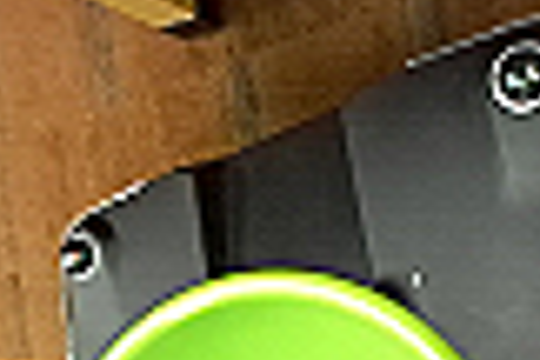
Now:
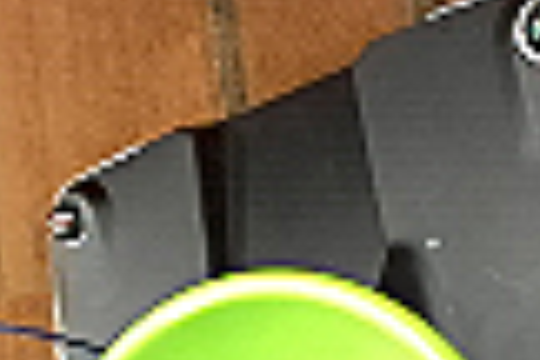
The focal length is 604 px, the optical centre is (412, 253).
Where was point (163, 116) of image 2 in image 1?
hidden
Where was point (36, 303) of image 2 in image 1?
out of view
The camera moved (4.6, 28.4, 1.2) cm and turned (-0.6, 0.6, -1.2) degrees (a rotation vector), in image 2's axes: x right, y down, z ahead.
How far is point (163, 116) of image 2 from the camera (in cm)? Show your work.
Match in image 1: hidden, so can't triangulate
Depth by eye ≈ 96.1 cm
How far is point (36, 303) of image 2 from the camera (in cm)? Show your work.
Match in image 1: out of view, so can't triangulate
Depth by eye ≈ 109.8 cm
